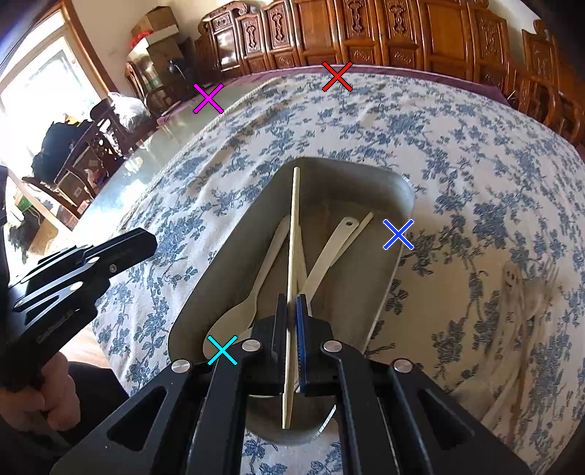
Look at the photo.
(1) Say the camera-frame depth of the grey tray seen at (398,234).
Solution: about 189 mm
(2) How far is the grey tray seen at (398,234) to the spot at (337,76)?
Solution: about 532 mm
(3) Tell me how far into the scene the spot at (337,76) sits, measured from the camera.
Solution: about 471 mm
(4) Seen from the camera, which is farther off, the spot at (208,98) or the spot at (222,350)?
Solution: the spot at (208,98)
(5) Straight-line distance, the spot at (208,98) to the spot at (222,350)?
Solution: about 853 mm
